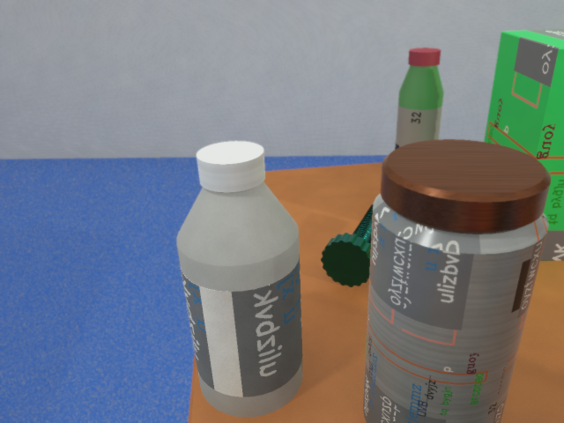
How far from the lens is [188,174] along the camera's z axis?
8.962ft

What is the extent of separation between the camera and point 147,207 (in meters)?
2.354

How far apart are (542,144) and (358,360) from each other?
0.192m

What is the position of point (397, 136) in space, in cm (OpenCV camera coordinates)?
(12.2, -8.0, 49.8)

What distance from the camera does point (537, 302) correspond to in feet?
1.043

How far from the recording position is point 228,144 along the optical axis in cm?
21.9

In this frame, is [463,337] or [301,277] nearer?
[463,337]

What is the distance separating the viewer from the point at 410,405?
197mm

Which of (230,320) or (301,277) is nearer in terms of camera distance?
(230,320)

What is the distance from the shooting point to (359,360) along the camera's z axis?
0.911ft

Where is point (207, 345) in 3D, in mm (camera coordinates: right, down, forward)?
(-36, 66, 230)

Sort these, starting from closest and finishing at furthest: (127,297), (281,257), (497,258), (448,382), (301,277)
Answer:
(497,258) < (448,382) < (281,257) < (301,277) < (127,297)

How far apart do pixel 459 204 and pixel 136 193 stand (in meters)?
2.507

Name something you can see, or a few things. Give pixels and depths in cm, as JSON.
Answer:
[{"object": "jar", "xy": [450, 279], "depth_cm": 16.4}]

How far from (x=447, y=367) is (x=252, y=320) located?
86mm

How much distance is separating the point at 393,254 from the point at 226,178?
76 millimetres

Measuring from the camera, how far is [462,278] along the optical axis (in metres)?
0.162

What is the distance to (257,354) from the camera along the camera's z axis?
0.227 meters
